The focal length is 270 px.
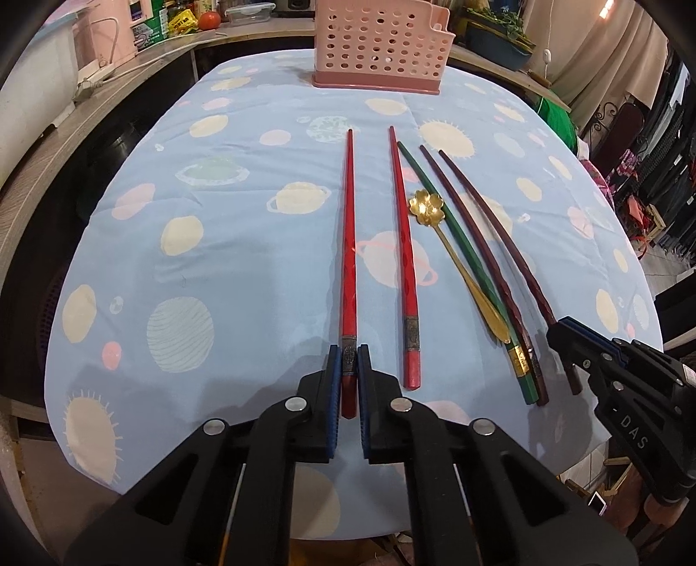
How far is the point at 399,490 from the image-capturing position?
105 millimetres

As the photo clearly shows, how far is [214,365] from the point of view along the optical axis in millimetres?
126

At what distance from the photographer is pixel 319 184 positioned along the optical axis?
0.627 feet

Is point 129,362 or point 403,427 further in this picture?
point 129,362

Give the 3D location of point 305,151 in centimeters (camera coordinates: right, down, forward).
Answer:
(-3.8, -11.3, 20.9)

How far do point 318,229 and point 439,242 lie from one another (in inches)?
3.25

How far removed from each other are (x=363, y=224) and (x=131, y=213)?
0.20m

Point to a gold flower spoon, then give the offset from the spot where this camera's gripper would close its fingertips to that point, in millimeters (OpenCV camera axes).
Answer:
[427,209], offset (57, -87, 51)

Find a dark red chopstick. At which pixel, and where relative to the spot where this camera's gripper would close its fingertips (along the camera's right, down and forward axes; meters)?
(492, 263), offset (0.102, -0.048, 0.040)

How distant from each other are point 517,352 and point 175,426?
0.672ft

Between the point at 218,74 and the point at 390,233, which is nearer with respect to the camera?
the point at 390,233

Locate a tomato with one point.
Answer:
(210,19)

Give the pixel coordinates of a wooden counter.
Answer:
(87, 113)

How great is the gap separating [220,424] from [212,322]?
8.7 centimetres

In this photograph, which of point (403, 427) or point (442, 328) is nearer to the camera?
point (403, 427)

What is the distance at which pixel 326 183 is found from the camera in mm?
192

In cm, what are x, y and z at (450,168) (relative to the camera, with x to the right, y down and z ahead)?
(9.4, -10.5, 22.0)

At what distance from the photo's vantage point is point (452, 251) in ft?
0.57

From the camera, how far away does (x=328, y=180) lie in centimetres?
19.4

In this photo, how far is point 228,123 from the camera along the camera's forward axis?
228mm

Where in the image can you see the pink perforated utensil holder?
(382,43)

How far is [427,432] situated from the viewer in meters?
0.06
